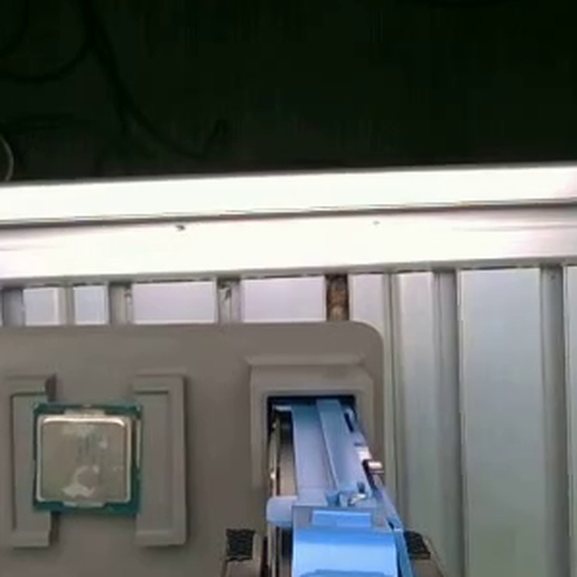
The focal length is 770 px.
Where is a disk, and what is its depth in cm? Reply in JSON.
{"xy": [340, 558], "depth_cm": 12.5}
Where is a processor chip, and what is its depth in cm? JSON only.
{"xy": [83, 456], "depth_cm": 26.1}
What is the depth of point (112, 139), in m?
1.10
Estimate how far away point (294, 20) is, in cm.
110.0
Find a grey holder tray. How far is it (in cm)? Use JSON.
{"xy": [193, 356], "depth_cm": 27.3}
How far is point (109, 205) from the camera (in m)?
0.28
